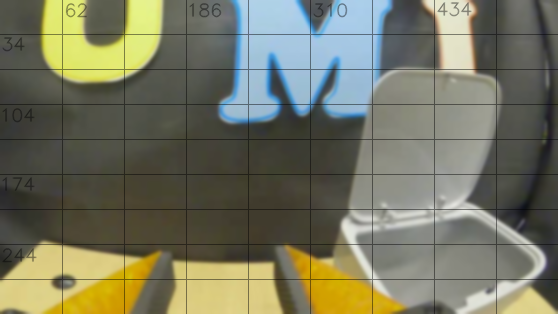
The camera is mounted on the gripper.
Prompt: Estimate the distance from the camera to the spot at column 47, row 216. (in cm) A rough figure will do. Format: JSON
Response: {"result_cm": 58}

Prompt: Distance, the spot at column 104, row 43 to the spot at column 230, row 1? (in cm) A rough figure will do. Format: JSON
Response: {"result_cm": 26}

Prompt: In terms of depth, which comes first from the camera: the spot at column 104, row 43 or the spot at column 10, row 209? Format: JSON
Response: {"result": "spot at column 104, row 43"}

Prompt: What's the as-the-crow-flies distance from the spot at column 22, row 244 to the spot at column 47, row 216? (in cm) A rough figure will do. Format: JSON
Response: {"result_cm": 19}

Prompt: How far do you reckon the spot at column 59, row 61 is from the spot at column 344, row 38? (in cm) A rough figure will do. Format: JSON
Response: {"result_cm": 57}

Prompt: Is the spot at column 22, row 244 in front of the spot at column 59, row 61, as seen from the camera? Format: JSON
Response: {"result": false}

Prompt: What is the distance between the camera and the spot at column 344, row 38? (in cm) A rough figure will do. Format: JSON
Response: {"result_cm": 52}

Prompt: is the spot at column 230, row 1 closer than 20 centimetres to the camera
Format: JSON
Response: {"result": false}

